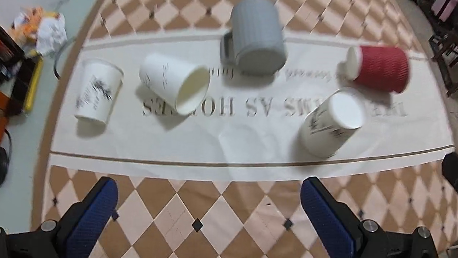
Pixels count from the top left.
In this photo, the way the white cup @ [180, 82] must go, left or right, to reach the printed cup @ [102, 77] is left.
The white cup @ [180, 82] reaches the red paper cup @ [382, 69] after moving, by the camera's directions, 319 mm right, 33 mm up and 0 mm back.
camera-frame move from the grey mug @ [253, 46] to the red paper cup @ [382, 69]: 223 mm right, 19 mm down and 13 mm back
